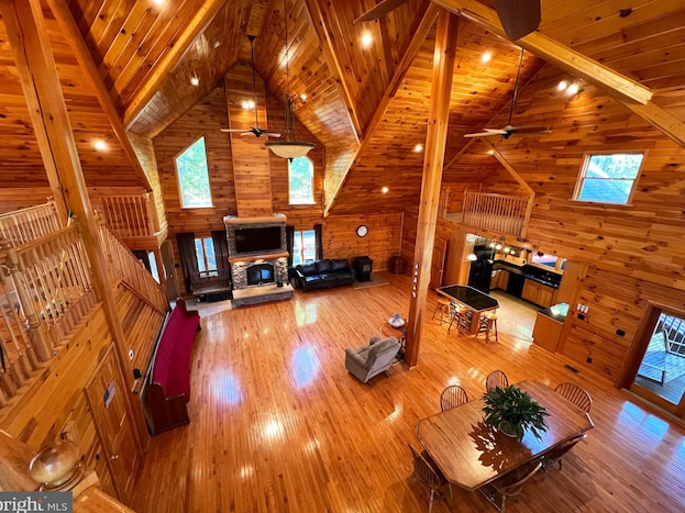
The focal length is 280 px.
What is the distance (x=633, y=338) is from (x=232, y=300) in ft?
28.6

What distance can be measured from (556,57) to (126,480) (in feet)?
23.1

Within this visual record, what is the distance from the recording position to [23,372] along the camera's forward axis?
1.97m

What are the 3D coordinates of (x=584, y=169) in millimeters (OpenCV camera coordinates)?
(4570, -1641, 5278)

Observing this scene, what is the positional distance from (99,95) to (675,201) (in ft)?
28.5

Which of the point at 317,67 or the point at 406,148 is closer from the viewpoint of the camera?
the point at 317,67

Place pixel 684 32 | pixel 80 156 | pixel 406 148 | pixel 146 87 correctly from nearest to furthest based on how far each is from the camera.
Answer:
pixel 684 32 → pixel 146 87 → pixel 80 156 → pixel 406 148

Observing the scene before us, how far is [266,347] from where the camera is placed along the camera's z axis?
5924mm

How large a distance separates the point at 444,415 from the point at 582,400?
7.03 feet

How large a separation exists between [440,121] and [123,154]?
579 cm

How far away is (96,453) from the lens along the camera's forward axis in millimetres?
2658

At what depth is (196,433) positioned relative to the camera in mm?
3988

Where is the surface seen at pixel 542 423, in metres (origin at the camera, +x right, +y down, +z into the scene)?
(2.13, 1.78, 2.97)

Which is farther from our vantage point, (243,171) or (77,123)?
(243,171)

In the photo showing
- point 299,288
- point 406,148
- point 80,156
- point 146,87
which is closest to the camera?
point 146,87

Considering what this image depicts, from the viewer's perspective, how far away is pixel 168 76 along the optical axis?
14.7 feet

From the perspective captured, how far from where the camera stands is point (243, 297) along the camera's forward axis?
7.66 metres

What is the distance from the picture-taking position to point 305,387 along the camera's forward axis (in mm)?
4857

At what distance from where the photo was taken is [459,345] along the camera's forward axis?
6168 mm

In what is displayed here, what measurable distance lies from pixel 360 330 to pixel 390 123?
472cm

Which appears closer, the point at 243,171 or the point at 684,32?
the point at 684,32

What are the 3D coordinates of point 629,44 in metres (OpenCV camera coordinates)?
(3.02, -2.23, 2.95)

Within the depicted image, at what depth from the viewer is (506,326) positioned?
7.02m
